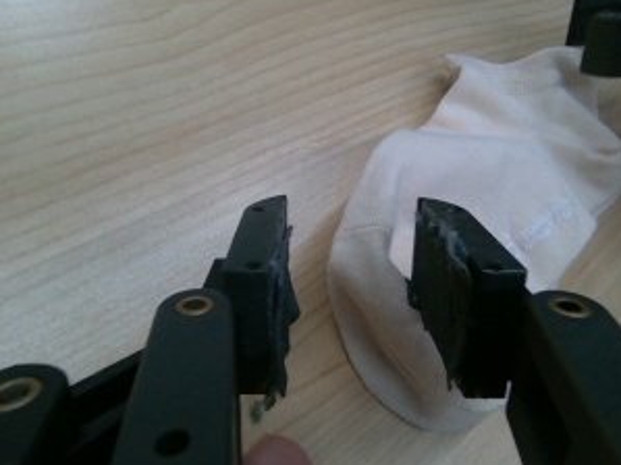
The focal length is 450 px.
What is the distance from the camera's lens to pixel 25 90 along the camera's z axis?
130mm

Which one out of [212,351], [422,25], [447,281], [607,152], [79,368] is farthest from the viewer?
[422,25]

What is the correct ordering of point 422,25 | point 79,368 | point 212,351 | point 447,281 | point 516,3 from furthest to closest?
point 516,3 > point 422,25 > point 79,368 > point 447,281 > point 212,351

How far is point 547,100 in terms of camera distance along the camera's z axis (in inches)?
7.74

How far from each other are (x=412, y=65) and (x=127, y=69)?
121 millimetres

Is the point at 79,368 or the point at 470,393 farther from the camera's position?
the point at 79,368

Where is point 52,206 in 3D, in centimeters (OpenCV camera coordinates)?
(-6.9, -0.7, 11.9)

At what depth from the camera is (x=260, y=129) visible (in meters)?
0.155

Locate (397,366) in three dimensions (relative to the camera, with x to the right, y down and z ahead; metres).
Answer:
(0.024, 0.037, 0.126)

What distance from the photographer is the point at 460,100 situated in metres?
0.184

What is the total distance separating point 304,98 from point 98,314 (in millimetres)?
104

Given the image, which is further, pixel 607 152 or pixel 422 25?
pixel 422 25

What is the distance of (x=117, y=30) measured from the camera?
0.151 metres

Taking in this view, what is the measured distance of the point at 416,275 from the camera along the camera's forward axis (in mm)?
104

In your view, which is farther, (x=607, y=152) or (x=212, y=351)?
(x=607, y=152)

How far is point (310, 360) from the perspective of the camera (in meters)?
0.126

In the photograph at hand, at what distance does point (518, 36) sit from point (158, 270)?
23.3cm

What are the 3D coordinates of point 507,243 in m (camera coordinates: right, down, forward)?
(0.064, 0.004, 0.146)

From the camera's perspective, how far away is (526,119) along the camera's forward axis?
0.187 meters

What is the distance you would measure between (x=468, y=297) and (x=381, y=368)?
0.061 meters

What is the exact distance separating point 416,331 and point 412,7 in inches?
7.07

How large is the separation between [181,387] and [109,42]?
0.133 metres

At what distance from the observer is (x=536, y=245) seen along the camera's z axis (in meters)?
0.154
